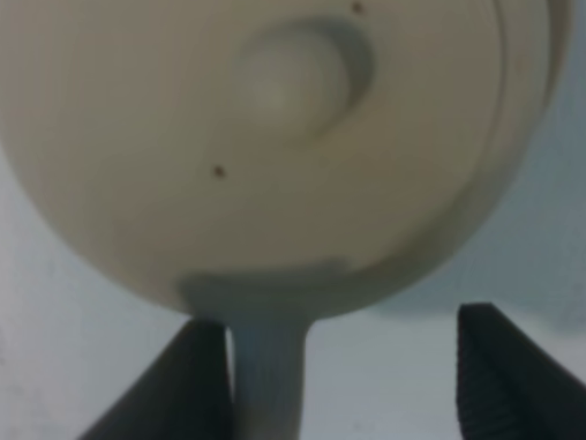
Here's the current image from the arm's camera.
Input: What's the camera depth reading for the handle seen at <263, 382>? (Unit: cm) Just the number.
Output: 11.3
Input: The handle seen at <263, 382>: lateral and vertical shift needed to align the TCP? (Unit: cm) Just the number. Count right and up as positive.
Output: -1.0, -0.2
